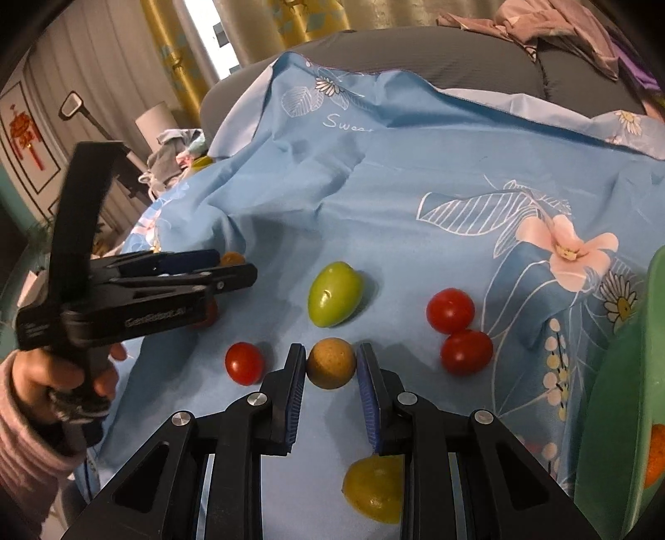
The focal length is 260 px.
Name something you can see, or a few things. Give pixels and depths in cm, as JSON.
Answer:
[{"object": "tan fruit", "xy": [331, 362], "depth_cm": 11.2}, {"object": "green fruit", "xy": [335, 293], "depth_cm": 15.7}]

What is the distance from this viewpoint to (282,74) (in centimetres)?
35.8

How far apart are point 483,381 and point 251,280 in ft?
0.56

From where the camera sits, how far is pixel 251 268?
0.606 feet

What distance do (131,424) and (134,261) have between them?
0.13 metres

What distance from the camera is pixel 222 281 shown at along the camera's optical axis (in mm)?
159

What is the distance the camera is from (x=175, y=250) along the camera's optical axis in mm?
259

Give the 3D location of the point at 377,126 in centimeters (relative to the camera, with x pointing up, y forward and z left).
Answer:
(27.3, 37.5, -7.9)

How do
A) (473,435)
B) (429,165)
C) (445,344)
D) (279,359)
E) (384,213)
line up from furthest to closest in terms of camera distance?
(429,165) > (384,213) > (279,359) > (445,344) > (473,435)

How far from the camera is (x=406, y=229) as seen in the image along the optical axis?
0.19 meters

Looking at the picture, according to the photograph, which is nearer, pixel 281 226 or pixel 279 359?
pixel 279 359

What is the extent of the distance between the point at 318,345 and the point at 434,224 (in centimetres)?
12.7

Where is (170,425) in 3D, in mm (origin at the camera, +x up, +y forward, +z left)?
(-44, 59, 50)

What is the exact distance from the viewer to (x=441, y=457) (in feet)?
0.16

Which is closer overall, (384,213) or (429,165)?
(384,213)

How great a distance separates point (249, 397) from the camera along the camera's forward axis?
78 mm

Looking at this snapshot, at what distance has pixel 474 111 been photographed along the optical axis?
0.29 metres

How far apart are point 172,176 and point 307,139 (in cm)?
42.6
